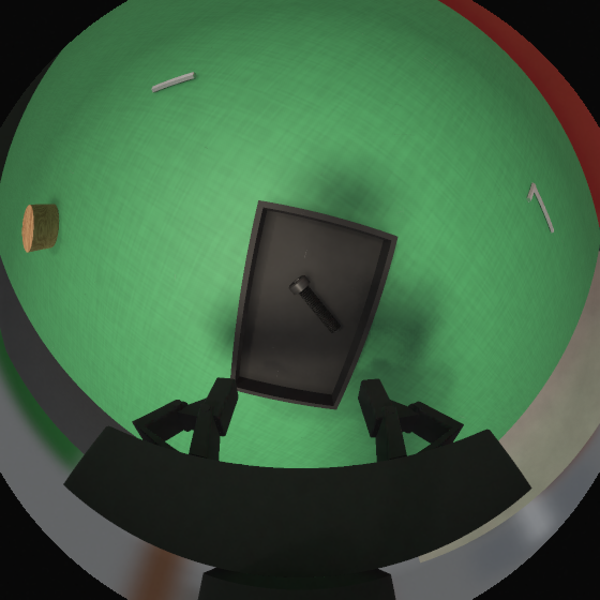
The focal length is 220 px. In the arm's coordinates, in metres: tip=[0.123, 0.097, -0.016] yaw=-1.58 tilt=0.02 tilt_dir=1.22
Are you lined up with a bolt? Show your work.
Bolt: pixel (314, 303)
Spot straight below the gripper: (299, 353)
Offset right in the image ≈ 0.009 m
Offset up in the image ≈ 0.040 m
Image right, in the arm's axes = (cos(yaw), sin(yaw)) = (cos(-1.58), sin(-1.58)) = (-0.009, -1.000)
Image up, in the arm's axes = (-sin(yaw), cos(yaw)) = (1.000, -0.009)
Move = offset right × image right + offset up × image up = 0.009 × (-0.009, -1.000) + 0.040 × (1.000, -0.009) = (0.040, -0.009) m
Goal = tip + move = (0.123, 0.097) + (0.040, -0.009) = (0.163, 0.088) m
Distance to move = √(0.040² + (-0.009)²) = 0.041 m
Lined up (within 0.02 m)? 0.041 ≥ 0.02, so no
